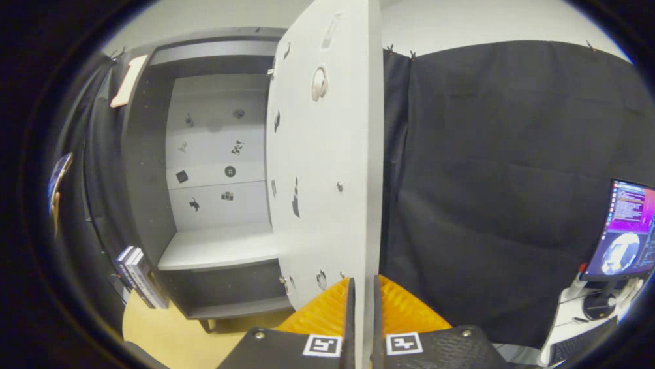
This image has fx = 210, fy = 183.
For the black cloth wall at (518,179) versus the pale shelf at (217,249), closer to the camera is the pale shelf.
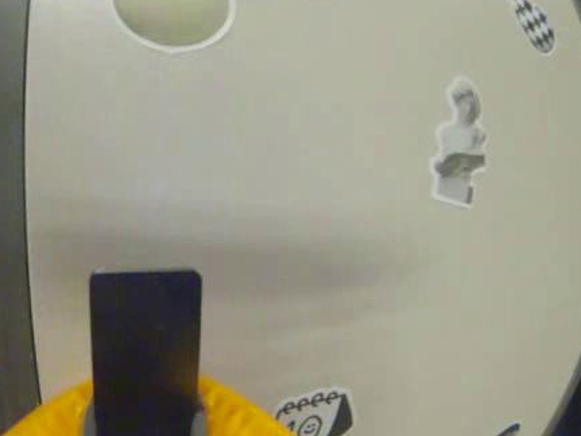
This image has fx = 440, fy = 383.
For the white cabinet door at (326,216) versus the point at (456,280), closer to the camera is the white cabinet door at (326,216).
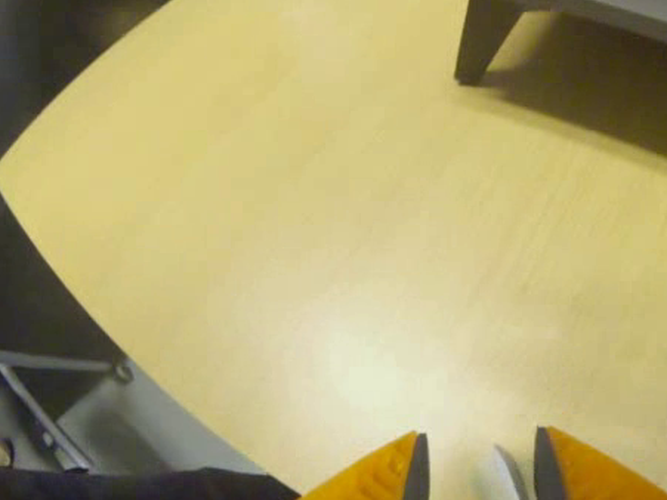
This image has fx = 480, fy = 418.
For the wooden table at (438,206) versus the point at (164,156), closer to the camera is the wooden table at (438,206).
